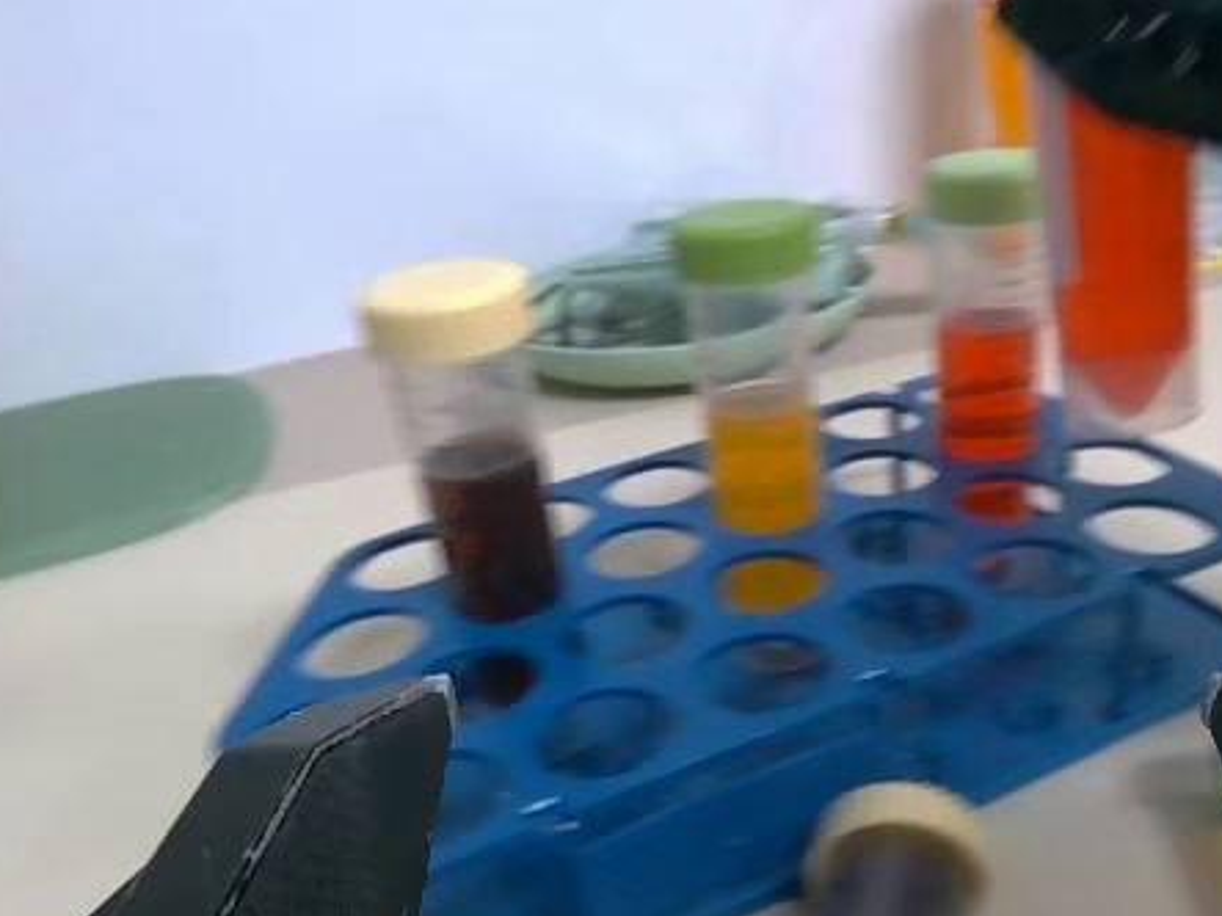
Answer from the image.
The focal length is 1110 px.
(1) In camera-relative terms, what left/right, up/down and forward/back movement carries the yellow-liquid test tube at [746, 255] to the position of the blue rack at [655, 740]?
Solution: Left by 1.8 cm / down by 10.2 cm / back by 2.4 cm.
(2) In this image, would the cream cap at [445, 310] be right or left of the blue rack at [655, 740]?
Solution: Left.
(3) In the image, is the blue rack at [655, 740] up or down from the cream cap at [445, 310]?
Solution: Down.
(4) In the picture, would the cream-capped dark tube at [900, 864] be moved right or left to get to the cream cap at [445, 310]?
Solution: Left.
(5) Which direction in the image, down or up, should the cream cap at [445, 310] be moved toward the cream-capped dark tube at [900, 864]?
Solution: Down.
(6) Is the width of the cream cap at [445, 310] greater than 5 cm?
Solution: Nope.
